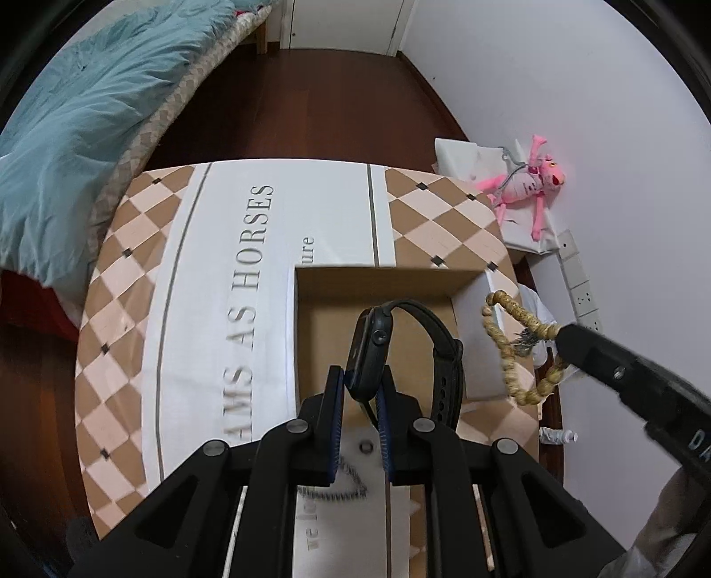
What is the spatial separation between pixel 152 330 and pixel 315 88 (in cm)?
151.3

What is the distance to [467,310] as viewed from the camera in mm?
264

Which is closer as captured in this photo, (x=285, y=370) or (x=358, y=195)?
(x=285, y=370)

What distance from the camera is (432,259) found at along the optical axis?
1.021 feet

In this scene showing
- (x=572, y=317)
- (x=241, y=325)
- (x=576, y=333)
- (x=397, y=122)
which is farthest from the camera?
(x=397, y=122)

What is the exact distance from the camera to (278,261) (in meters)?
0.28

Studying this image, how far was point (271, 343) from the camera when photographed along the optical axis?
24.6 centimetres

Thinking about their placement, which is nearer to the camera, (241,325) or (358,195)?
(241,325)

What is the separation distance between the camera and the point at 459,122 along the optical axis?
42.61 inches

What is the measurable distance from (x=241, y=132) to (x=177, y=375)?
1.12m

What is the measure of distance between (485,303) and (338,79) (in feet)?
5.51

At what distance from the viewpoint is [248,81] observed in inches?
43.71

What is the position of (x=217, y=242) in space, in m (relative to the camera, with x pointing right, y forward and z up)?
(-0.155, 0.270, 0.067)

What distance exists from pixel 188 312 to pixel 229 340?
5.6 centimetres

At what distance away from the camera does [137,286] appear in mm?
233

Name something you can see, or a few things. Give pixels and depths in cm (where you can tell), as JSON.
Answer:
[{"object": "bench", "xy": [200, 311], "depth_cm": 24.1}, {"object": "black smartwatch", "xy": [376, 351], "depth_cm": 10.0}, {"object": "open cardboard box", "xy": [311, 338], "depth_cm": 25.2}, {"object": "silver chain bracelet", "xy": [331, 487]}, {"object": "small dark ring", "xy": [365, 446]}]

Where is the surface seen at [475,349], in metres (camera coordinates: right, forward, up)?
(0.118, 0.252, -0.047)

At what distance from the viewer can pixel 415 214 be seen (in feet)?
1.08
